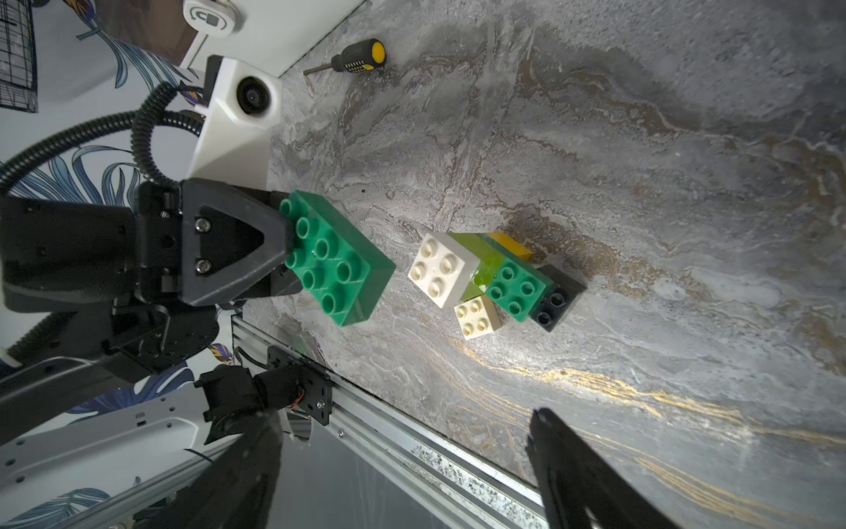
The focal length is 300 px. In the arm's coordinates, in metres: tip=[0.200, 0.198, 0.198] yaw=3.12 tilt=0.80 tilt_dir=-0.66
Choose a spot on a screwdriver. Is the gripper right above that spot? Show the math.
Screwdriver: at (355, 57)
Going straight down, the gripper lands at: (546, 331)
Gap right in the image ≈ -0.215 m
Gap up in the image ≈ 0.263 m
Image right, in the arm's axes = (cos(yaw), sin(yaw)) = (cos(3.12), sin(3.12)) = (-1.000, 0.022)
Image up, in the arm's axes = (-sin(yaw), cos(yaw)) = (-0.022, -1.000)
Move = gap right * image right + gap up * image up = -0.215 * (-1.000, 0.022) + 0.263 * (-0.022, -1.000) = (0.209, -0.268) m
New position = tip + move = (0.200, 0.198) + (0.209, -0.268) = (0.409, -0.070) m
Length of the move = sqrt(0.209^2 + (-0.268)^2) = 0.340 m
Lined up (within 0.02 m)? 0.340 >= 0.02, so no
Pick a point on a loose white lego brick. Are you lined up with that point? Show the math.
Loose white lego brick: at (478, 315)
Going straight down, the gripper lands at: (546, 331)
Gap right in the image ≈ -0.063 m
Gap up in the image ≈ 0.000 m
Image right, in the arm's axes = (cos(yaw), sin(yaw)) = (cos(3.12), sin(3.12)) = (-1.000, 0.022)
Image up, in the arm's axes = (-sin(yaw), cos(yaw)) = (-0.022, -1.000)
Move = gap right * image right + gap up * image up = -0.063 * (-1.000, 0.022) + 0.000 * (-0.022, -1.000) = (0.063, -0.001) m
New position = tip + move = (0.200, 0.198) + (0.063, -0.001) = (0.263, 0.197) m
Length of the move = sqrt(0.063^2 + (-0.001)^2) = 0.063 m
Lined up (within 0.02 m)? 0.063 >= 0.02, so no
